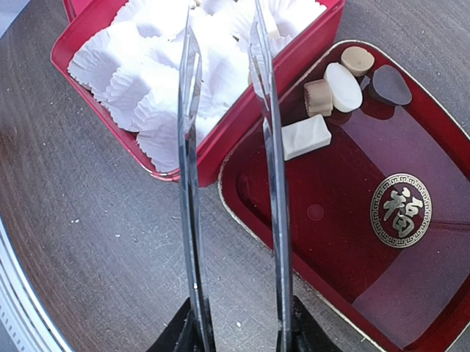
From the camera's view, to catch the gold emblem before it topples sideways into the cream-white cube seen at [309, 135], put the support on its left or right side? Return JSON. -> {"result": "left"}
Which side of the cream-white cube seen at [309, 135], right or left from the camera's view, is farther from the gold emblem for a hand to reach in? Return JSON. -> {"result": "left"}
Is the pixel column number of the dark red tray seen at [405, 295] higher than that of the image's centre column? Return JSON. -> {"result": "yes"}
